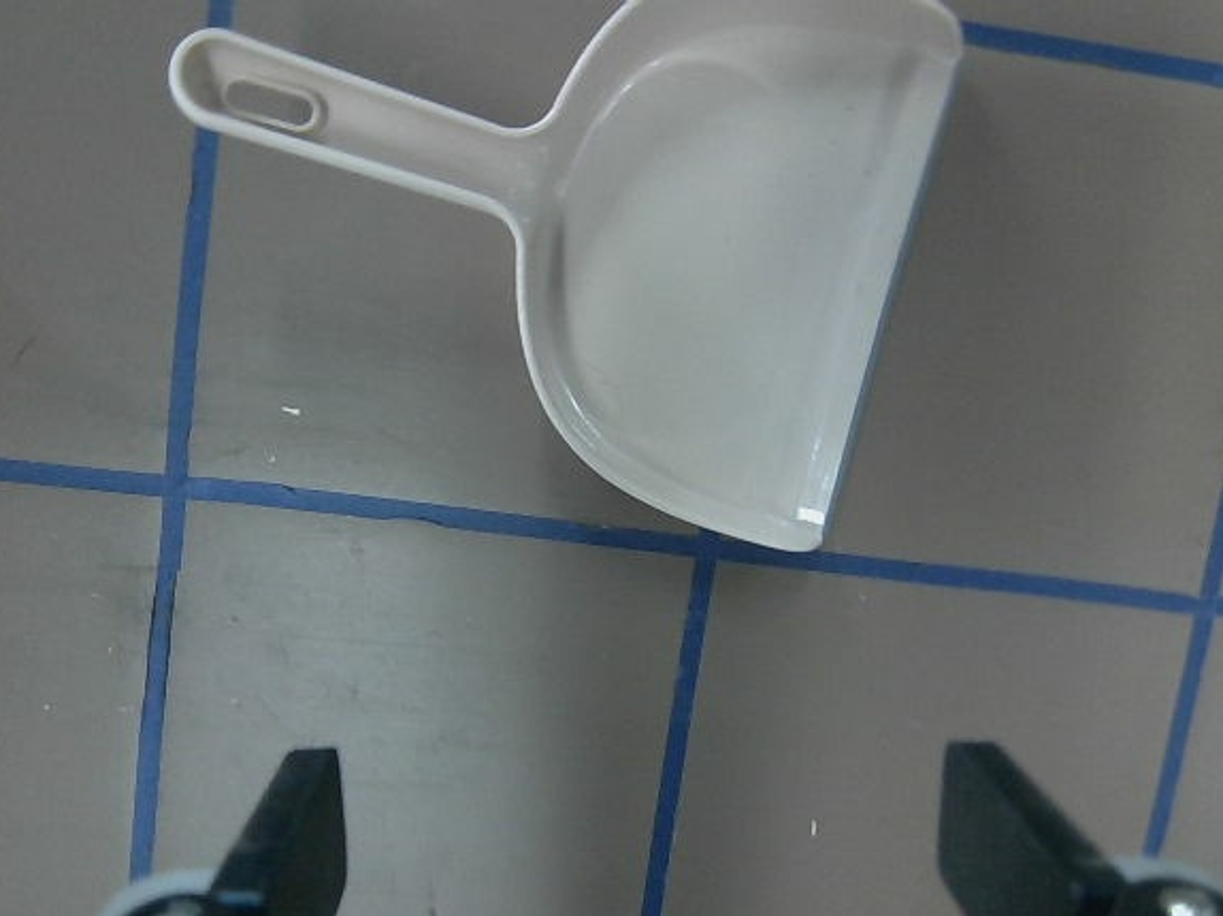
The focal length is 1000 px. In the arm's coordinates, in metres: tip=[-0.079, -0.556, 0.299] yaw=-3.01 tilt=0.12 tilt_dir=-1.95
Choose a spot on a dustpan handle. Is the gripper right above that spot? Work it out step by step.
Dustpan handle: at (241, 86)
Where the gripper would land: (572, 528)
Gap right in the image ≈ -0.122 m
Gap up in the image ≈ 0.176 m
Image right, in the arm's axes = (cos(yaw), sin(yaw)) = (cos(-3.01), sin(-3.01)) = (-0.991, -0.131)
Image up, in the arm's axes = (-sin(yaw), cos(yaw)) = (0.131, -0.991)
Move = gap right × image right + gap up × image up = -0.122 × (-0.991, -0.131) + 0.176 × (0.131, -0.991) = (0.144, -0.158) m
Goal = tip + move = (-0.079, -0.556) + (0.144, -0.158) = (0.065, -0.714) m
Distance to move = √(0.144² + (-0.158)²) = 0.214 m
Lined up (within 0.02 m)? 0.214 ≥ 0.02, so no
